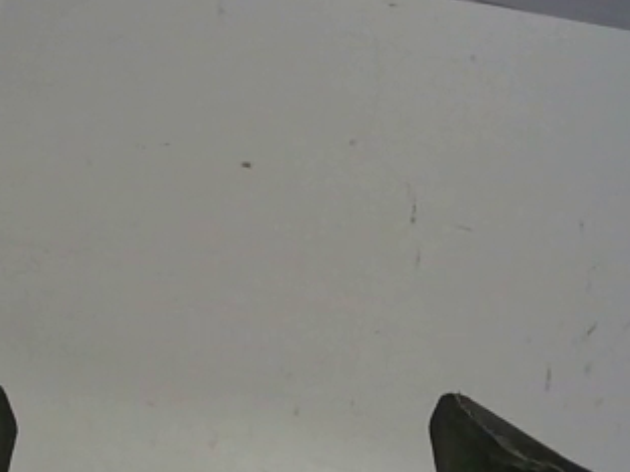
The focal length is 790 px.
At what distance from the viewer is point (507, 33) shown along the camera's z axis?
0.628 metres

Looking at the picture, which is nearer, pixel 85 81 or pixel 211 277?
pixel 211 277

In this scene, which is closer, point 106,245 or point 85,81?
point 106,245

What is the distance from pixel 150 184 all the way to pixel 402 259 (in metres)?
0.165

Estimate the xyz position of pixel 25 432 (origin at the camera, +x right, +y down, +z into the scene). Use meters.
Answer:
(-0.150, 0.101, 0.391)

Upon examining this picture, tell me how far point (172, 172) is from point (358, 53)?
0.176 m

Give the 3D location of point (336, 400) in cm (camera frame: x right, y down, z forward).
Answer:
(1.1, 8.8, 41.8)

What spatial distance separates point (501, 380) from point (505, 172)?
15.7 cm

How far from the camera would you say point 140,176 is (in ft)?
1.668

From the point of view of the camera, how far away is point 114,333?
432 millimetres

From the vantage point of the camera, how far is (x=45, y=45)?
582 mm

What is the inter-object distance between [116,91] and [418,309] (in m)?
0.262

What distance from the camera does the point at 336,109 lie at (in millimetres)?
560

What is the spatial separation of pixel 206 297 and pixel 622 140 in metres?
0.308

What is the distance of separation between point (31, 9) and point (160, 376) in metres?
0.339

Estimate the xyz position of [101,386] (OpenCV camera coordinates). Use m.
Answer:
(-0.114, 0.080, 0.411)

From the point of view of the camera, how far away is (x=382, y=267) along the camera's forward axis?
0.478 m

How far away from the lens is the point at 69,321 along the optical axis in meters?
0.436

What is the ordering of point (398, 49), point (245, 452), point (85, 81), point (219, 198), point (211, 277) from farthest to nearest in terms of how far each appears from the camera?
point (398, 49) → point (85, 81) → point (219, 198) → point (211, 277) → point (245, 452)

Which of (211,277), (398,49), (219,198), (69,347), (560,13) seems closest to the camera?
(69,347)

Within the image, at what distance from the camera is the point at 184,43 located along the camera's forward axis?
59.4 cm

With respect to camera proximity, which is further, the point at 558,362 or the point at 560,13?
the point at 560,13

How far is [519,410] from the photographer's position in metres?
0.424
